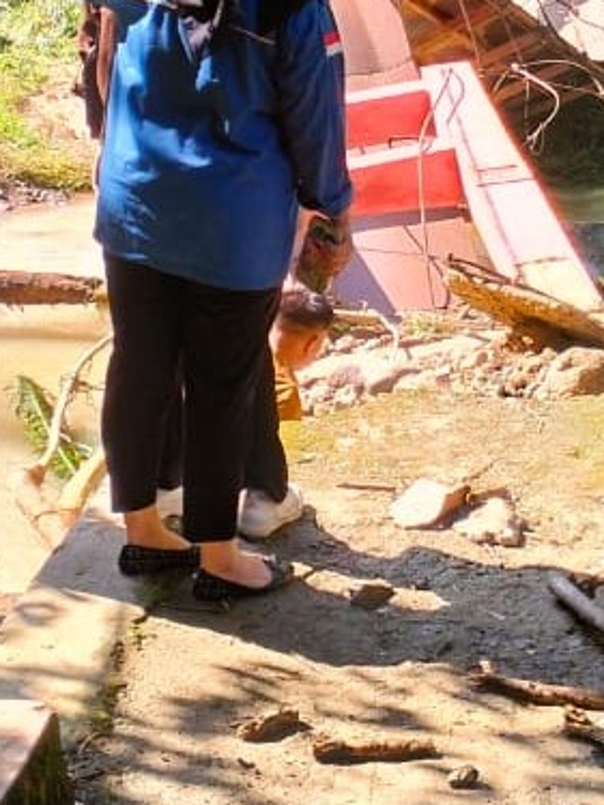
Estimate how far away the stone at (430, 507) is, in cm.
396.5
